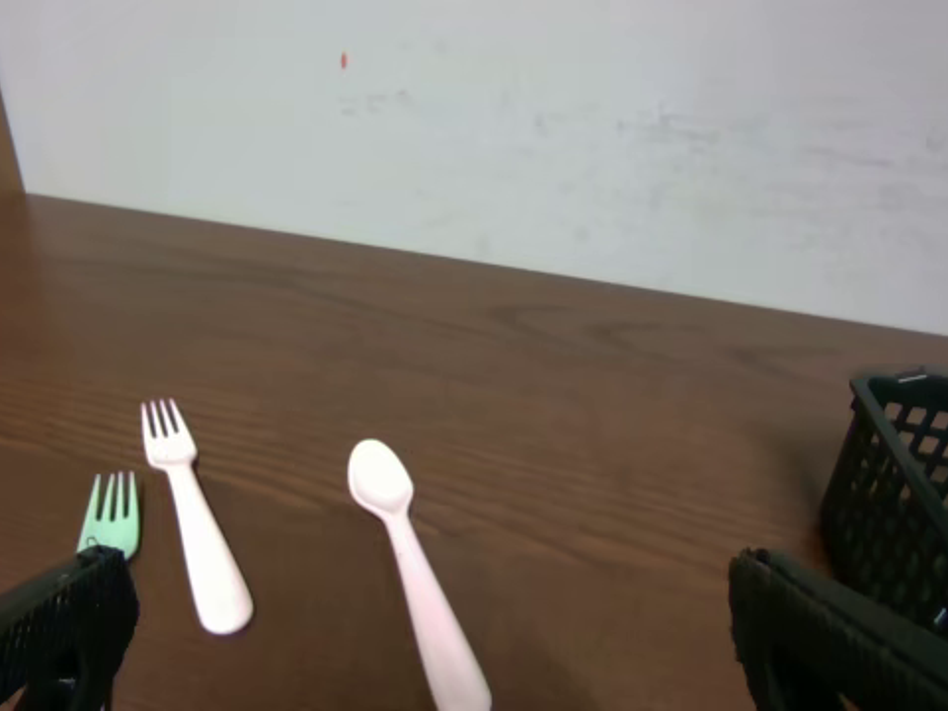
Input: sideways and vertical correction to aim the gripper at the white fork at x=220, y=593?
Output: 3.5in left, 5.6in down
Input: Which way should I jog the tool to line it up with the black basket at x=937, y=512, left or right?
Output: Right
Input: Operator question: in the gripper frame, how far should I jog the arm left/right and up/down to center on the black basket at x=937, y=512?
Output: 7.5in right, 3.2in down
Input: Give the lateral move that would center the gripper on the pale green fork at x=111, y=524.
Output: 5.9in left
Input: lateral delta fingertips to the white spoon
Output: 1.0in left
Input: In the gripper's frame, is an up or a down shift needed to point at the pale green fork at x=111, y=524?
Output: Down
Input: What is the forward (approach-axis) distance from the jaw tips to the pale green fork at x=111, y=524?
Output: About 6.6in
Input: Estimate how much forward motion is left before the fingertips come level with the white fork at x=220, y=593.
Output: About 5.2in
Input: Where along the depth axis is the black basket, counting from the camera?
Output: About 9.2in
